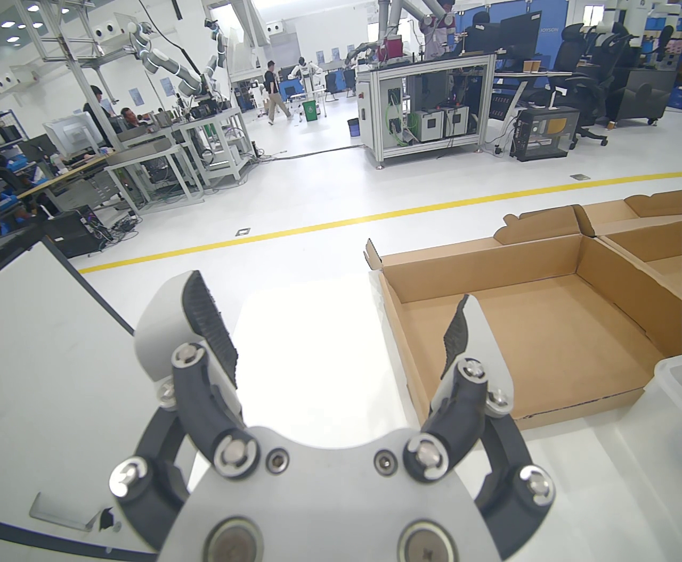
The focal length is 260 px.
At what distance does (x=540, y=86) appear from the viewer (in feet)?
8.973

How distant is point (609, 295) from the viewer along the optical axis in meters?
0.330

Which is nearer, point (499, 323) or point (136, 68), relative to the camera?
point (499, 323)

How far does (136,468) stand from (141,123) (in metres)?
4.659

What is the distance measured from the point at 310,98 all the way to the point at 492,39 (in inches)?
177.74

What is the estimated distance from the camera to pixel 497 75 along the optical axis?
2311 mm

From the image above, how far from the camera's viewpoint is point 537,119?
2231 mm

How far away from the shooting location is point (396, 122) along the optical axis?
270.0cm

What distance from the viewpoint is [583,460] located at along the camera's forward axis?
8.31 inches

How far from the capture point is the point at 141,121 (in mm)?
3316

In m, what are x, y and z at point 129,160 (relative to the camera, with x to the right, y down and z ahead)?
(-2.490, -1.524, 2.976)

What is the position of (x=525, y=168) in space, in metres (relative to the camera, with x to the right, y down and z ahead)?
(1.793, -1.080, 2.270)

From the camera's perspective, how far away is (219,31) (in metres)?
3.067

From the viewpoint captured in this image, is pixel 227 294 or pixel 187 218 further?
pixel 187 218

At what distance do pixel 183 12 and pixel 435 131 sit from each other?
3.697 metres

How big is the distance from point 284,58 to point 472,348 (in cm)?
742.2

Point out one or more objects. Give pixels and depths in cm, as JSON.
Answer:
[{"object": "cardboard box", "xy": [533, 319], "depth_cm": 33.6}]
